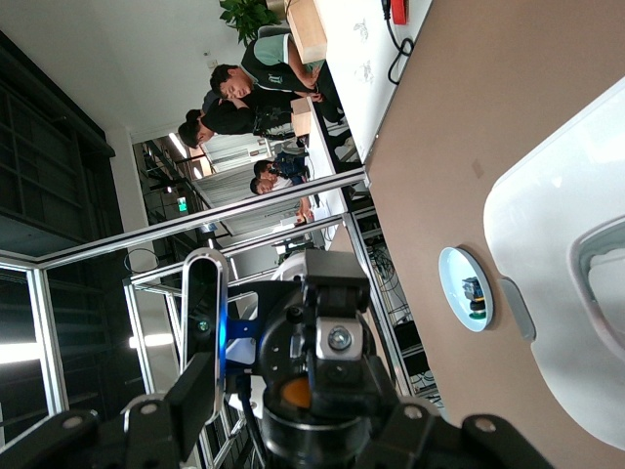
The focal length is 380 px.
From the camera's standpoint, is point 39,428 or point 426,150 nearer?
point 39,428

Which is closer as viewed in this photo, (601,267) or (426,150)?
(601,267)

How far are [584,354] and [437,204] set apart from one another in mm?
591

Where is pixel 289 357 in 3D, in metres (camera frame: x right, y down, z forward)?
(-0.019, 0.089, 0.279)

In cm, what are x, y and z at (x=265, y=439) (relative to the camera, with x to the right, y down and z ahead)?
(-3.0, 12.4, 22.9)

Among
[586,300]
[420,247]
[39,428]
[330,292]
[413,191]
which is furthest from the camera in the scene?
[420,247]

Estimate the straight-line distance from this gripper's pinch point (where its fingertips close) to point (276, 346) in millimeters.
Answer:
127

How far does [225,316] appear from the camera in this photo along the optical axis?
0.291m

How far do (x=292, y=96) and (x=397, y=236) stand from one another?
1.969m

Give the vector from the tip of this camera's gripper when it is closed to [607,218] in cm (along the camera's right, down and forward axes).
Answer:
(19.7, -7.1, 7.4)

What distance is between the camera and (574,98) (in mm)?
421

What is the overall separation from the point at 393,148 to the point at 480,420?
0.986 meters

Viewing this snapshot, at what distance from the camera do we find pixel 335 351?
0.191 metres

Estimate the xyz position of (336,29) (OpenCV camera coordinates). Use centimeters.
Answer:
(7.0, -67.3, 122.6)

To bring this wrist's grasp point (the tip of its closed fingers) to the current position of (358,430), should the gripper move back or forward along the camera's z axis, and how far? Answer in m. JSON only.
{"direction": "forward", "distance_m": 0.054}

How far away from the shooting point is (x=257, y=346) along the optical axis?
30.1 centimetres

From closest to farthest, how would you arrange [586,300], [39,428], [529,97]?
[39,428] < [586,300] < [529,97]

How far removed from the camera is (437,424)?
111 mm

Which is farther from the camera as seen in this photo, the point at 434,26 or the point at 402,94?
the point at 402,94

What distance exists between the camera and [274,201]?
1352mm

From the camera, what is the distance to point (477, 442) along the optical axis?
9.7 centimetres

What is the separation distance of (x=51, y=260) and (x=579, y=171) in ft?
4.831

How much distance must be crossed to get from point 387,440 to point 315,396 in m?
0.095

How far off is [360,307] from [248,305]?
0.155 metres

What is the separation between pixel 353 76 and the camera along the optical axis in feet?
3.927

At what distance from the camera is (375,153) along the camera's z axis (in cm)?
119.1

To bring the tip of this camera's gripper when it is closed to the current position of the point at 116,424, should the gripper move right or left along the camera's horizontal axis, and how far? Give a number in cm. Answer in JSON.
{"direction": "left", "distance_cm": 4.9}
